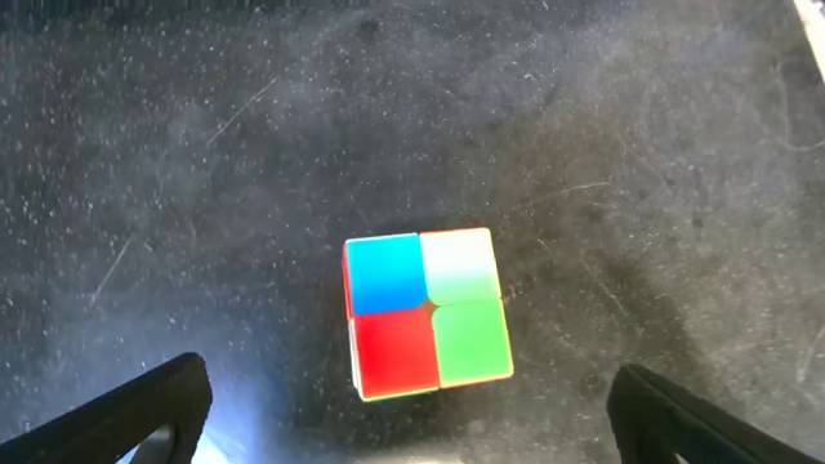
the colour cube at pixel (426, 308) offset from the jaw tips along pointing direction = 33mm.
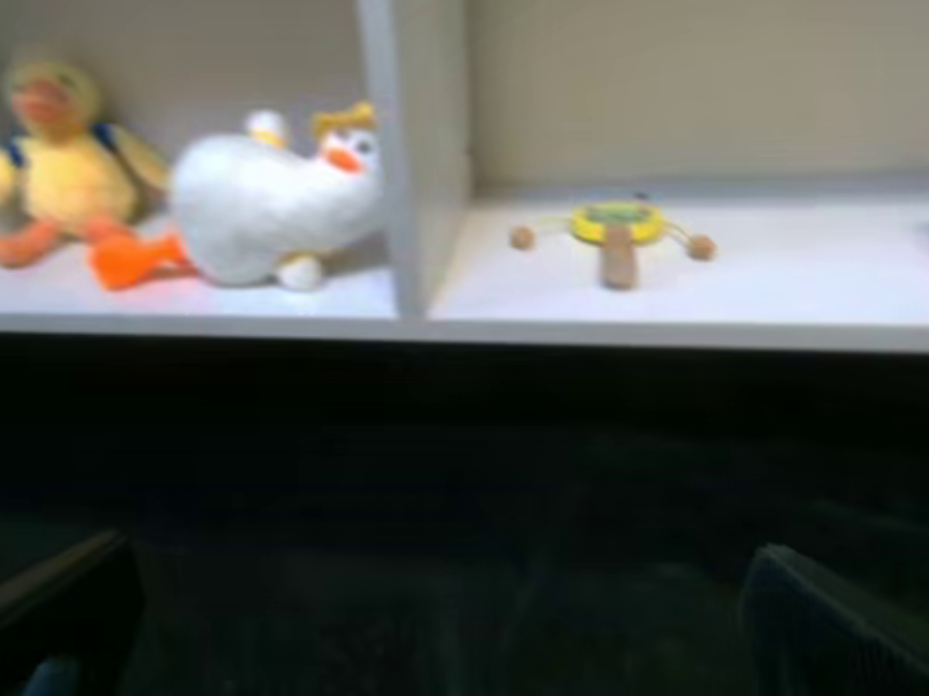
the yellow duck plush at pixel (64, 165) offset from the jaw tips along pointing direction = 328mm.
